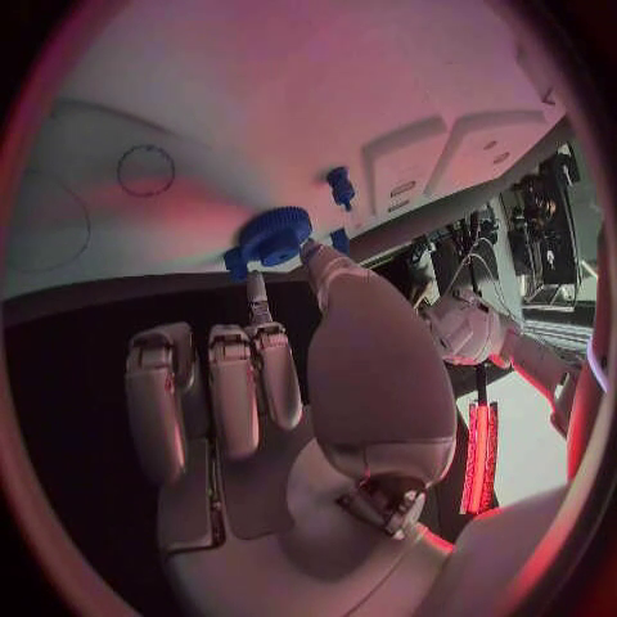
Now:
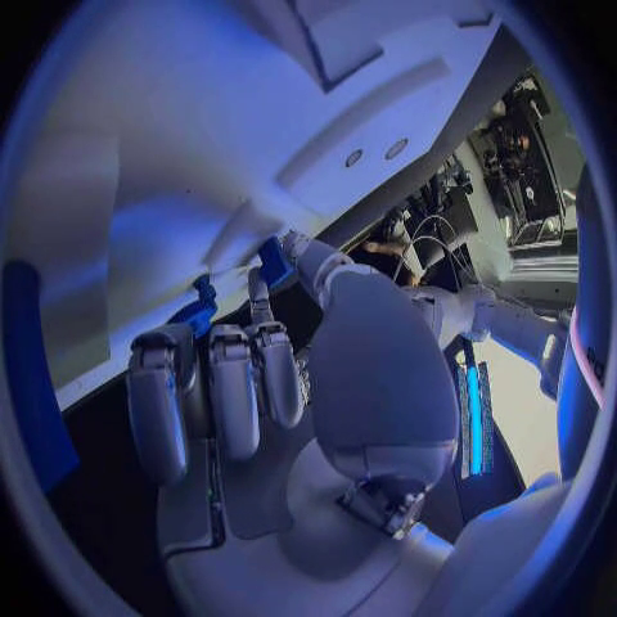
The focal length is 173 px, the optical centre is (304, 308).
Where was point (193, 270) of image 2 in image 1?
[356, 147]
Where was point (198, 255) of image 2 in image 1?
[381, 130]
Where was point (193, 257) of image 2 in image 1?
[377, 127]
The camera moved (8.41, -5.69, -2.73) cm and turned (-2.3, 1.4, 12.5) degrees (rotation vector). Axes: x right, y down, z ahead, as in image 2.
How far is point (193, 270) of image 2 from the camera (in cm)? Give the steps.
In image 1: (356, 147)
Lens distortion: too large to triangulate
Depth ≈ 10.0 cm
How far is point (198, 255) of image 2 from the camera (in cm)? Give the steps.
In image 1: (381, 130)
Lens distortion: too large to triangulate
Depth ≈ 9.1 cm
